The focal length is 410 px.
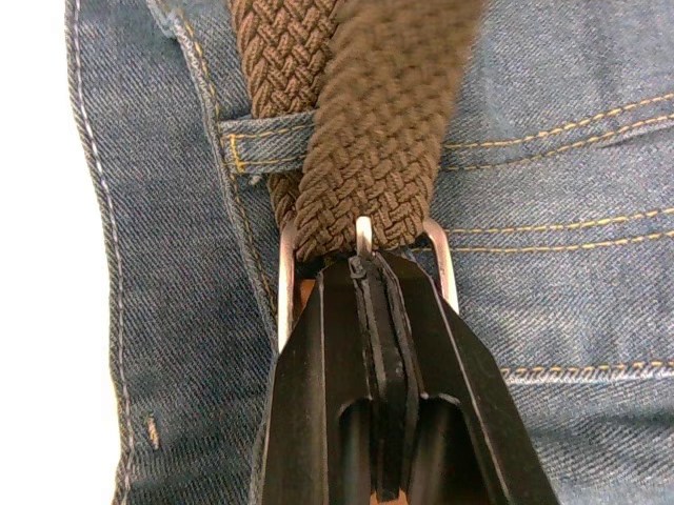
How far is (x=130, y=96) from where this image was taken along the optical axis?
0.359 ft

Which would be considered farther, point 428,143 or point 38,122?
point 38,122

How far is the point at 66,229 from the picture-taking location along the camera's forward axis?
0.111 metres

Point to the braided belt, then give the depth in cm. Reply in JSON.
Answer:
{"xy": [358, 127], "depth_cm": 8.7}

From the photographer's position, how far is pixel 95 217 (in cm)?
11.2

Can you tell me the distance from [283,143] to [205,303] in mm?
43

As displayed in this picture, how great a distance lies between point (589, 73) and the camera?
12.1cm

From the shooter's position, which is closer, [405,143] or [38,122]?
[405,143]

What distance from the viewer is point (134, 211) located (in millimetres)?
107

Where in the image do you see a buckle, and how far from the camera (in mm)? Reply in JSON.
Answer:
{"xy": [364, 274], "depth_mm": 82}

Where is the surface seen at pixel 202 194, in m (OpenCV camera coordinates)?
(-0.035, -0.013, 0.107)

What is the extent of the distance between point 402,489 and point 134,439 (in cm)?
6.9

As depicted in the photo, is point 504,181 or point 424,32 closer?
point 424,32

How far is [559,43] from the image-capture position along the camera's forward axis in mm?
124

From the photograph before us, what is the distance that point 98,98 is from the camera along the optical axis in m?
0.108

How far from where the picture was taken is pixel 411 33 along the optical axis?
84 mm

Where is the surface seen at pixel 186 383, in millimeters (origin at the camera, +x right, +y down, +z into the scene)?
(-36, 33, 99)

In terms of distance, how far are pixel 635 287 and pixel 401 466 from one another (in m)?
0.084

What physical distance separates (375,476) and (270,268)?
53mm
